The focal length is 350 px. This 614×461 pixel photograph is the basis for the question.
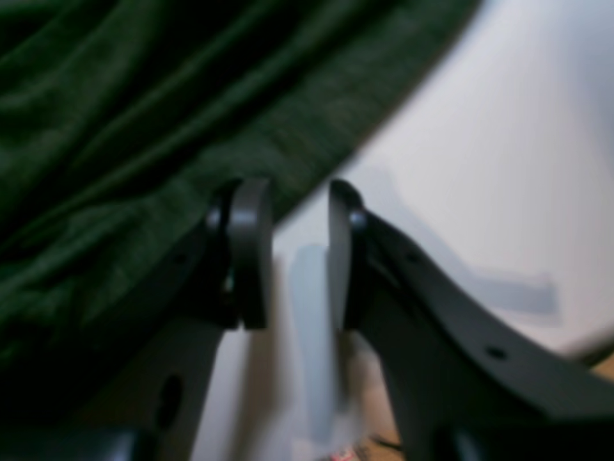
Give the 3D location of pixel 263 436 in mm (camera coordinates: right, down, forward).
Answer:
(-17, 82, 138)

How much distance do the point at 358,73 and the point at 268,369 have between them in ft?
0.40

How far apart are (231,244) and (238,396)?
0.09m

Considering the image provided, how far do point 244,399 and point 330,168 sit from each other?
9.9cm

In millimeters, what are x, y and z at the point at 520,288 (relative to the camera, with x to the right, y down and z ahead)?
(71, 19, 118)

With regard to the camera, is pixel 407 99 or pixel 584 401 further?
pixel 407 99

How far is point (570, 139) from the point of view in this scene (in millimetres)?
117

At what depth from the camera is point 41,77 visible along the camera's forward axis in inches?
6.34

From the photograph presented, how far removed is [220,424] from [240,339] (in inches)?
1.41

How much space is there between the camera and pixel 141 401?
0.06m

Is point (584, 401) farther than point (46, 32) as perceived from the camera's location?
No

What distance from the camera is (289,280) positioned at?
141mm

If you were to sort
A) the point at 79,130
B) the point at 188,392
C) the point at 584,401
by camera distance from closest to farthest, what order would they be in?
the point at 584,401 → the point at 188,392 → the point at 79,130

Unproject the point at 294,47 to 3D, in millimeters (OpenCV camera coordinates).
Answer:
(-5, -72, 138)

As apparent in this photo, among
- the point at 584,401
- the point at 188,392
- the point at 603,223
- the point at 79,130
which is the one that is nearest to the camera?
the point at 584,401

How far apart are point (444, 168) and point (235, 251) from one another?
0.278 feet

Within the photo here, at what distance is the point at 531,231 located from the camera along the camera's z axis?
11.8 centimetres

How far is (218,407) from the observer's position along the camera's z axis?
144mm

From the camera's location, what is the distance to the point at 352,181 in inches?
5.33

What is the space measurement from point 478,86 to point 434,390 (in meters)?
0.11

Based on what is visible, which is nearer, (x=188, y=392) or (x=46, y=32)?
(x=188, y=392)

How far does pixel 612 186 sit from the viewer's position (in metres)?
0.11

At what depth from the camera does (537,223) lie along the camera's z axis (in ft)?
0.39
